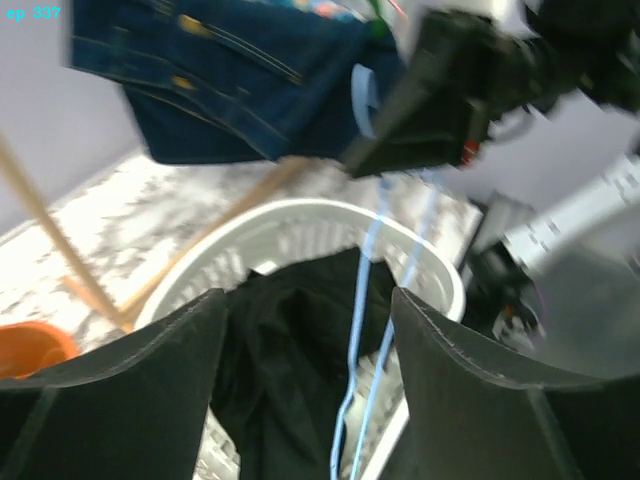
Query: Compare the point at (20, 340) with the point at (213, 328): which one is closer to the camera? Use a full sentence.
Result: Between the point at (213, 328) and the point at (20, 340), the nearer to the camera turns out to be the point at (213, 328).
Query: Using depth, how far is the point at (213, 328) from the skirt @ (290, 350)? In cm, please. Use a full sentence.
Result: The skirt @ (290, 350) lies at a distance from the point at (213, 328) of about 31.0 cm.
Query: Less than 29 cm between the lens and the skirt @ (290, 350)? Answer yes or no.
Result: no
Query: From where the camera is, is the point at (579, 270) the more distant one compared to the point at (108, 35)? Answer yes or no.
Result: yes
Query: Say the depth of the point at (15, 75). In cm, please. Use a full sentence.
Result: The point at (15, 75) has a depth from the camera of 61.5 cm.
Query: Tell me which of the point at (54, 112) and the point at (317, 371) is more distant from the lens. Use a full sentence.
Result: Of the point at (54, 112) and the point at (317, 371), the more distant from the viewpoint is the point at (54, 112).
